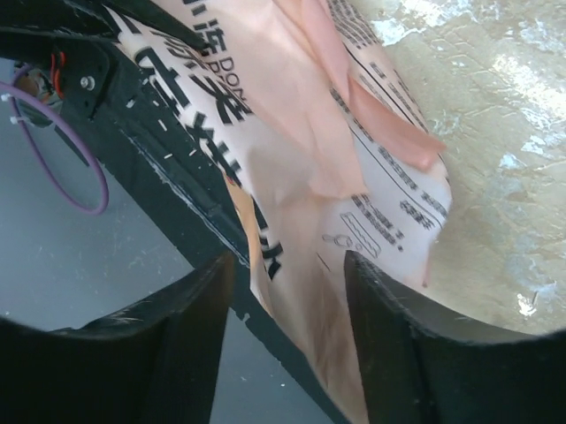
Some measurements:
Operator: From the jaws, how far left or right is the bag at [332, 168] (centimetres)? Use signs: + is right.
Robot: 2.0
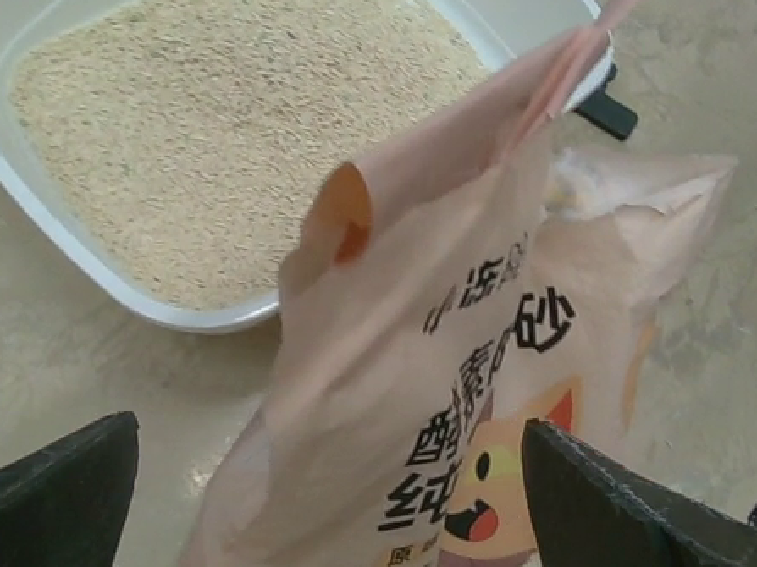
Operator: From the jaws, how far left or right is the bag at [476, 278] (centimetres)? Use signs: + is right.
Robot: 3.5
